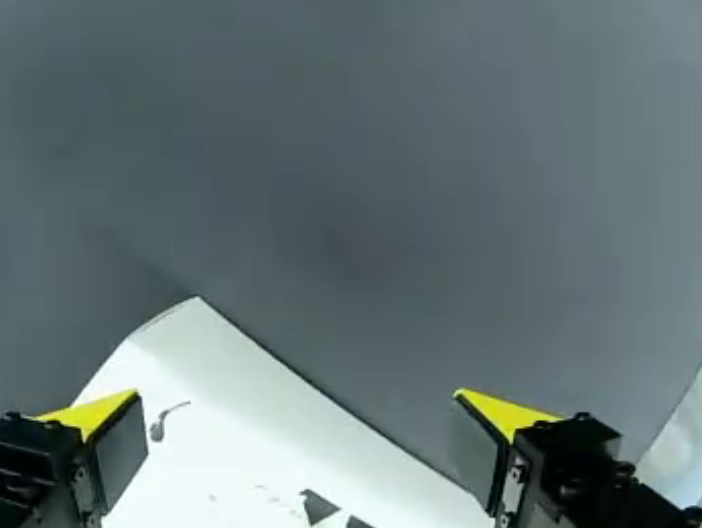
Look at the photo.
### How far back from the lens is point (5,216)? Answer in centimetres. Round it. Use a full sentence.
From the lens, point (5,216) is about 28 centimetres away.

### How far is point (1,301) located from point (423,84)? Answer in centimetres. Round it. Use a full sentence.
The segment joining point (1,301) and point (423,84) has a length of 41 centimetres.

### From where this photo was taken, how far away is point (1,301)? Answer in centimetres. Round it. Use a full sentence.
The camera sees point (1,301) at a depth of 29 centimetres.

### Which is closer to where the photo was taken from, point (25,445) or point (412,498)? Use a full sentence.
Depth-wise, of point (25,445) and point (412,498), the nearer is point (25,445).

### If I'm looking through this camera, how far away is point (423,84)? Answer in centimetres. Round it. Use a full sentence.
The depth of point (423,84) is 31 centimetres.

